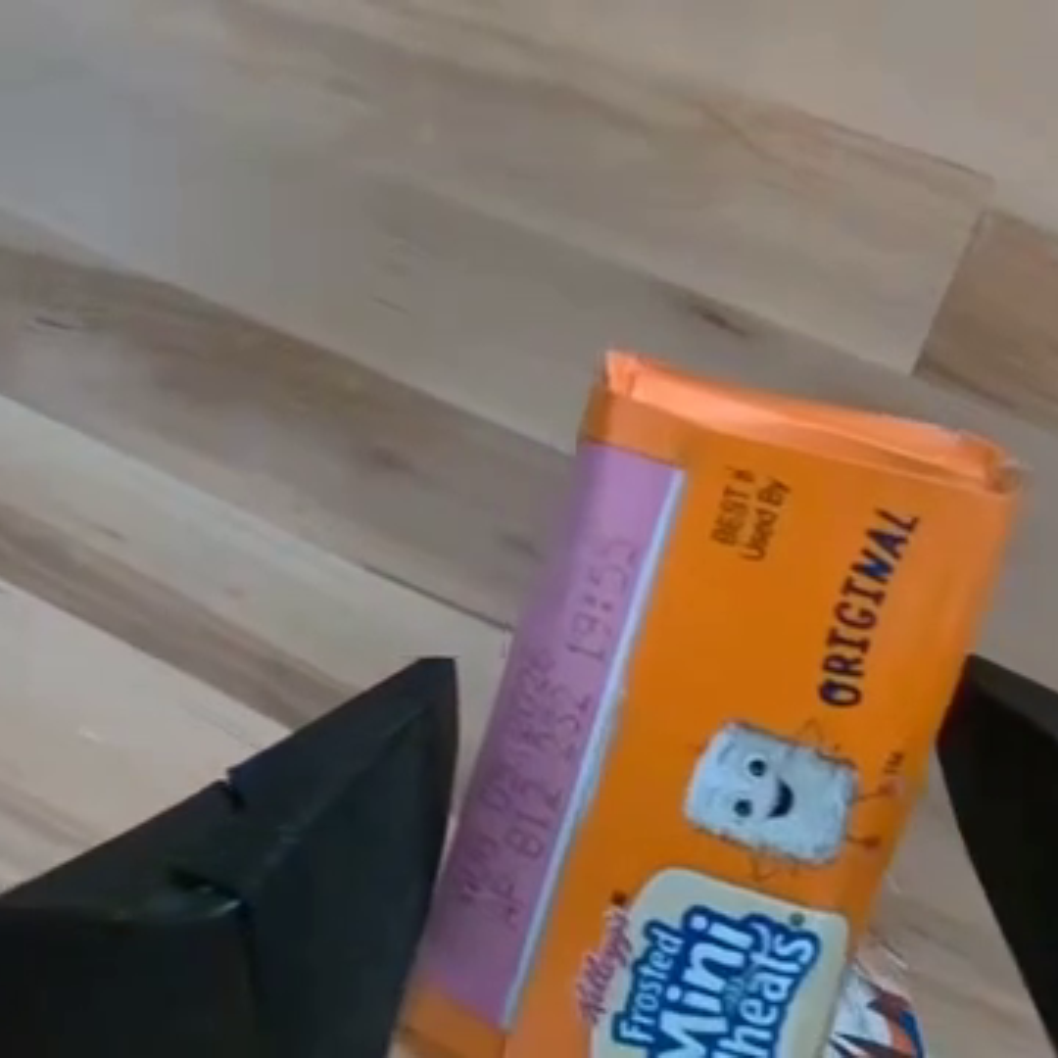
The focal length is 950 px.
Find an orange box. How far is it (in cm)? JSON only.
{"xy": [759, 601], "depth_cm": 8.4}
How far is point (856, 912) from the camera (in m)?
0.089
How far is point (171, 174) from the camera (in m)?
0.234
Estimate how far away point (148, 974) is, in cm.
4.9
